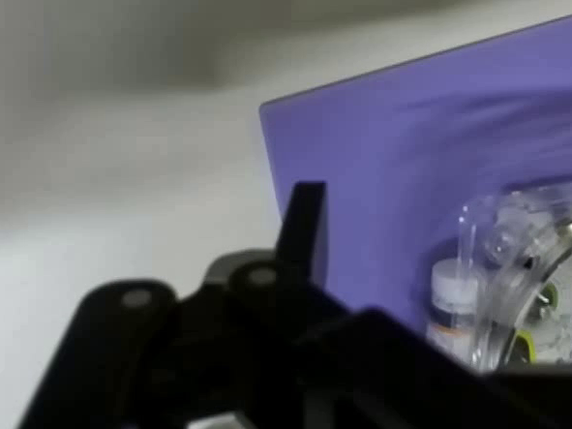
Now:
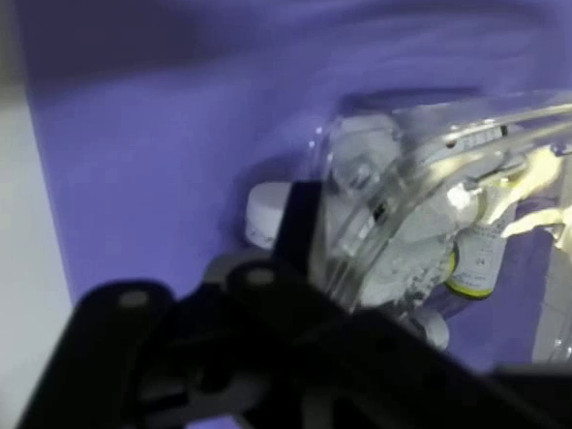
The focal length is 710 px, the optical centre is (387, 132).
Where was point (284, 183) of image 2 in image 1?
[461, 259]
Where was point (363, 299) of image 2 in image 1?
[530, 362]
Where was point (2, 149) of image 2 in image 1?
[260, 235]
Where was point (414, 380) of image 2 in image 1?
on the gripper
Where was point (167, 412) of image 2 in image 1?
on the gripper
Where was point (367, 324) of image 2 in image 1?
on the gripper
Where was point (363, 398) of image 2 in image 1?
on the gripper
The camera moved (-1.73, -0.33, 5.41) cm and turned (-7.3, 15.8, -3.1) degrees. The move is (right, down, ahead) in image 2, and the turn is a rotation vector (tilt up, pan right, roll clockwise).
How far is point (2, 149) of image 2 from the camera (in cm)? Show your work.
Same point in image 1: (260, 235)
Lens distortion: small
With the camera's turn undone = (260, 235) rotated by (7.3, -15.8, 3.1) degrees = (40, 135)
Disparity in x = 40 − 2 = 38 px
Pixels from centre = 40 − 387 = -347 px
Depth = (focal length × move right − pixels from centre × move ahead) / disparity = (710 × (-1.73) − (-347) × 5.41) / 38 = (-1228.3 − (-1877.27)) / 38 = 648.97 / 38 = 17.1 cm
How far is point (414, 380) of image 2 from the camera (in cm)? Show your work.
Same point in image 1: it moves with the camera, so can't triangulate
Depth by eye ≈ 8.6 cm
